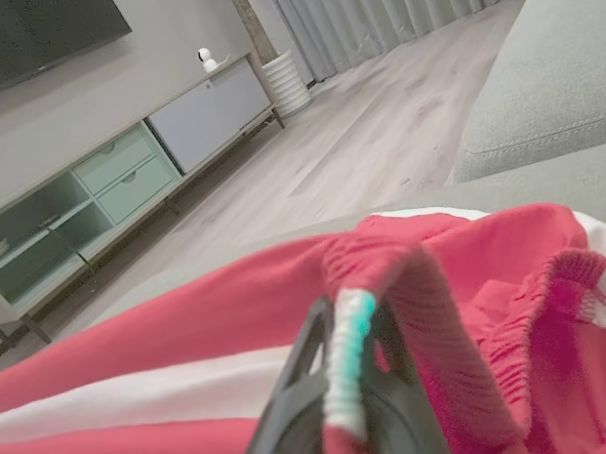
distance from the spot at pixel [63, 273] to the low cabinet at [97, 187] is roughly 0.4 m
The distance from the spot at pixel [24, 79] to the spot at pixel [332, 99] is 1.6 m.
The additional distance from the camera to the low cabinet at [97, 187], beyond the spot at pixel [8, 421], is 2.0 m.
